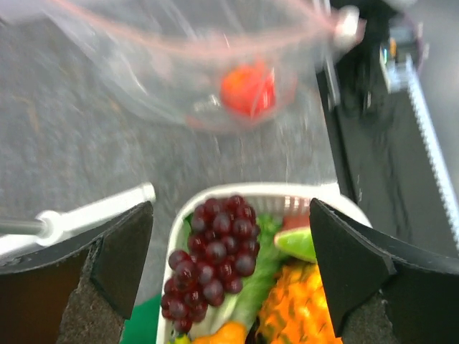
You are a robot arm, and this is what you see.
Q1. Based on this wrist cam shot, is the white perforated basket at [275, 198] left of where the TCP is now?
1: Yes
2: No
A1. 2

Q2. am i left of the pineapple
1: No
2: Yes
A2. 2

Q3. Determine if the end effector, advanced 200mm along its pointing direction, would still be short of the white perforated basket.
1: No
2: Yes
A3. 1

